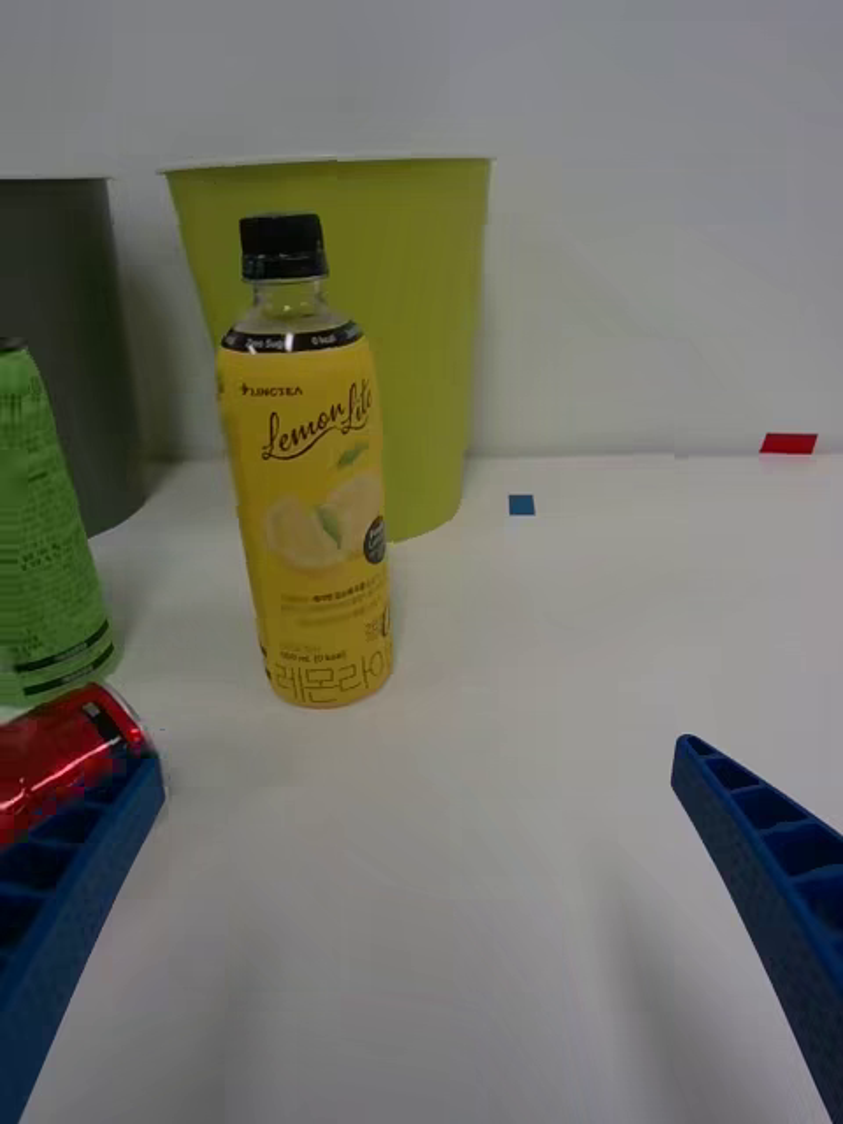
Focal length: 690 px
how wide is the yellow bottle, more than 3.2 cm? Yes or no?
Yes.
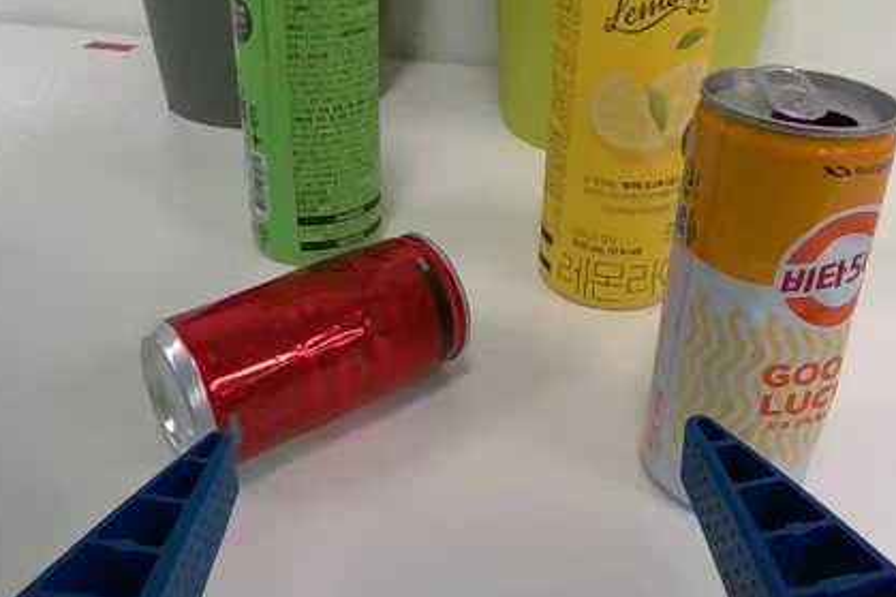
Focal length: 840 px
how wide is the red can located at (313, 343), more than 7.8 cm? Yes or no?
No.
